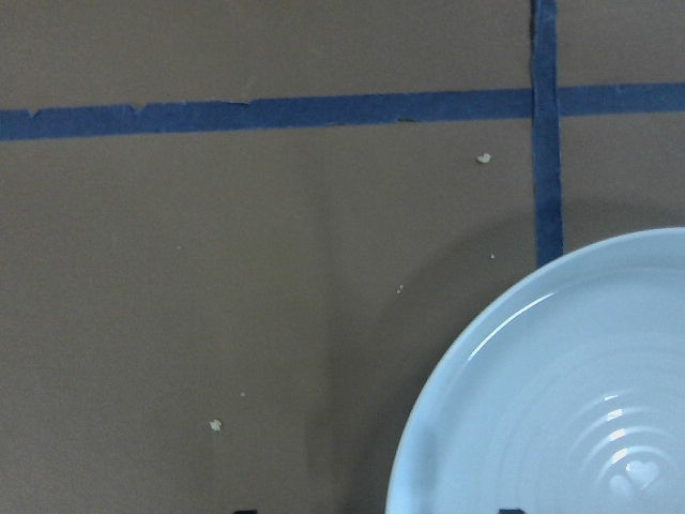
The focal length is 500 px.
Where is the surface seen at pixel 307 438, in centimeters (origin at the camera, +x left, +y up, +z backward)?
(1.2, -6.2, -17.2)

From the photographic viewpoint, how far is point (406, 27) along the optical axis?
167 millimetres

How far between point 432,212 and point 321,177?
40 mm

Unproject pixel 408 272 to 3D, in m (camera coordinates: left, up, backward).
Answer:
(-0.022, -0.004, -0.172)

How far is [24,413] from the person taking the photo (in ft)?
0.545

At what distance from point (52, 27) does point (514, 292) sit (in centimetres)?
17.0

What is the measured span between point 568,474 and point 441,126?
0.414ft

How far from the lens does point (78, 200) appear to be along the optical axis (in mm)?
163

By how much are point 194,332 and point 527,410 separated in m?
0.115

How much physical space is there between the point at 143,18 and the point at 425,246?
11.9 centimetres

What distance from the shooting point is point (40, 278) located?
0.538 ft

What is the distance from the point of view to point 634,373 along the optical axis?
0.169 m

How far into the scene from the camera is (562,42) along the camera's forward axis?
0.560 ft

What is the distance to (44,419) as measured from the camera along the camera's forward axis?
0.547 ft

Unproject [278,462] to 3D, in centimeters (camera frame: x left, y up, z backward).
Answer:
(2.2, -7.0, -17.2)

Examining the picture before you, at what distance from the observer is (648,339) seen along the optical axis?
0.549ft

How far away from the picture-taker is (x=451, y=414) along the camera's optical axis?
0.534ft

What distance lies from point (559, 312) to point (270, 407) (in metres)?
0.102
